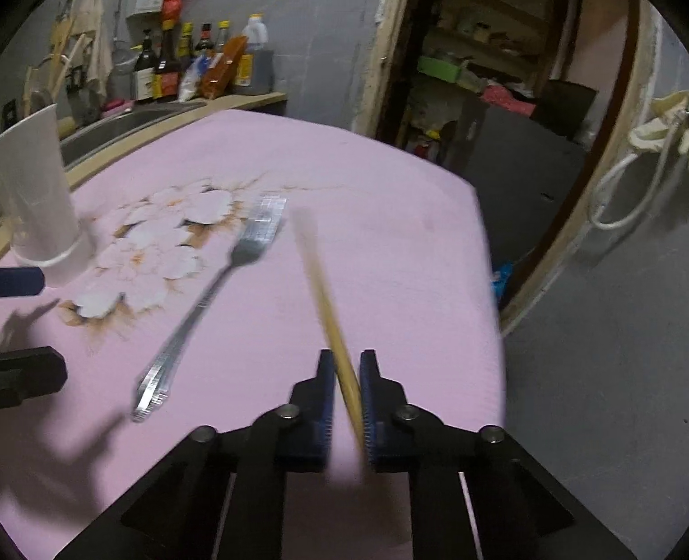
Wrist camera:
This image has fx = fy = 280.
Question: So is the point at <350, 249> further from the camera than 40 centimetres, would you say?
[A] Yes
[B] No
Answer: [B]

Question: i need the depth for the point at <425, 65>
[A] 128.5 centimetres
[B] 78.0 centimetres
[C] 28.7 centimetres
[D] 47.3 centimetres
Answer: [A]

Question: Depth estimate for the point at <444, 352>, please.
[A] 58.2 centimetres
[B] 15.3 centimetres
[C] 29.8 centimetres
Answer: [B]

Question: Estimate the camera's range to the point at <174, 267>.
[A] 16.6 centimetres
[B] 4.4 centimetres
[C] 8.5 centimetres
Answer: [A]

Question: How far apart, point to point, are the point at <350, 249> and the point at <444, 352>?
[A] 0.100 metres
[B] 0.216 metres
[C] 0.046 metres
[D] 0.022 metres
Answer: [A]

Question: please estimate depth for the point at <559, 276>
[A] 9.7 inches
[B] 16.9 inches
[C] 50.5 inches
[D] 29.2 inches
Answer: [D]

